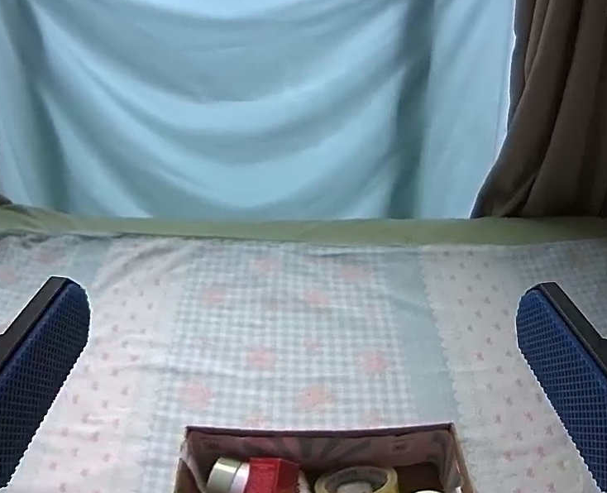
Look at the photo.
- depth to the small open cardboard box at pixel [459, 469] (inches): 20.6
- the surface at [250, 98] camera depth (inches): 43.5
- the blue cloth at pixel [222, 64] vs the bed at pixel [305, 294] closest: bed
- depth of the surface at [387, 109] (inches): 44.0
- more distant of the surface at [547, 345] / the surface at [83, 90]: surface at [83, 90]
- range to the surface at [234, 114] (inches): 44.4
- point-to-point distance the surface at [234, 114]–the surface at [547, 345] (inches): 43.0
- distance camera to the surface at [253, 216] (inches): 51.0
